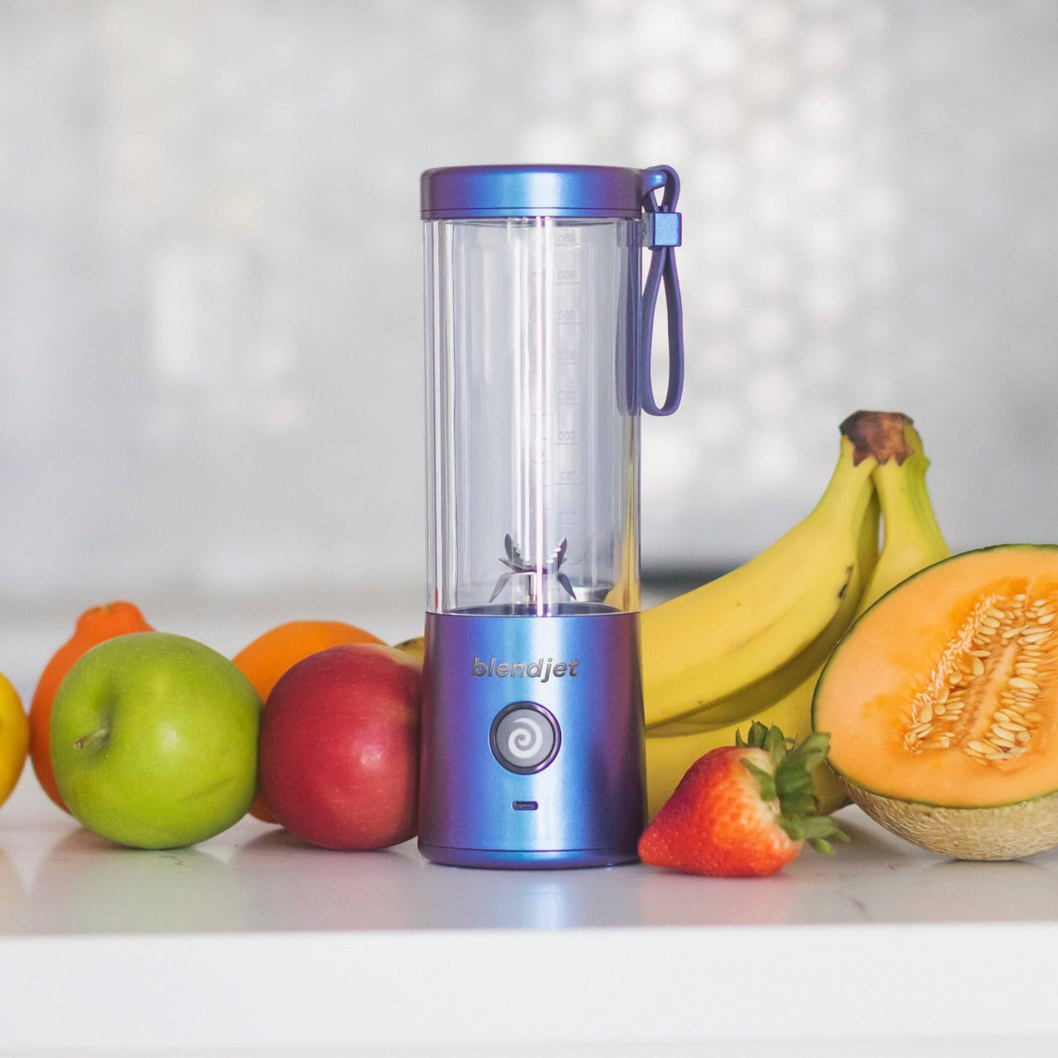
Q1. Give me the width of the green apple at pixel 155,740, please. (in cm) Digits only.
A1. 7.2

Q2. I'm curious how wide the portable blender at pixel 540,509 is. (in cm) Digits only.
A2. 6.8

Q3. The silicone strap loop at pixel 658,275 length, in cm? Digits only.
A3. 8.1

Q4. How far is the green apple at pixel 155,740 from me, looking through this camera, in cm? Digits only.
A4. 74.5

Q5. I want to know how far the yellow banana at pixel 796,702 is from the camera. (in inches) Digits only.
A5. 32.8

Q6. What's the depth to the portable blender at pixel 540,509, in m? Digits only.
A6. 0.769

